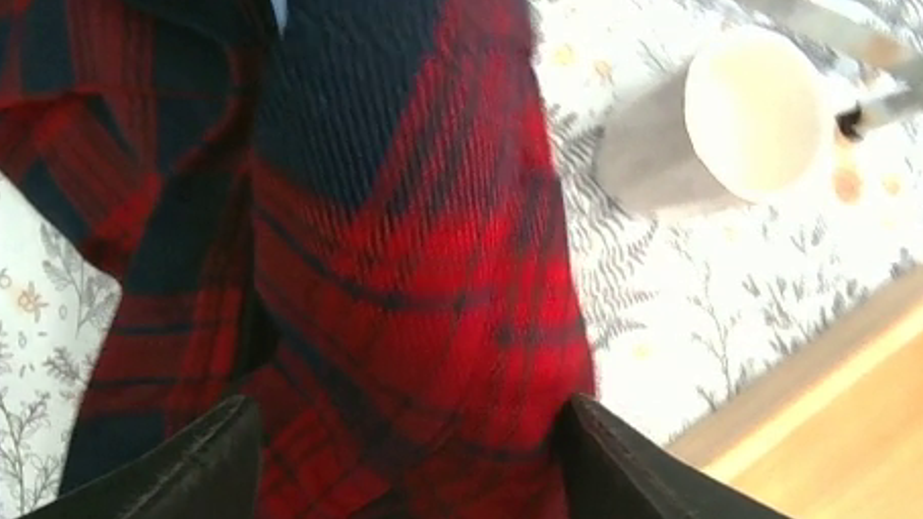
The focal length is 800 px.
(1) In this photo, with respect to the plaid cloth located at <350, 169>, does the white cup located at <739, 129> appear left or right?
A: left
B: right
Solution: B
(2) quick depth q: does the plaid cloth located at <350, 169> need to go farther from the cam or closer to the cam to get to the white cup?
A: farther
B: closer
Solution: A
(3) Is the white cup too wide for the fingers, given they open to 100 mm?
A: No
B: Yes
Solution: A
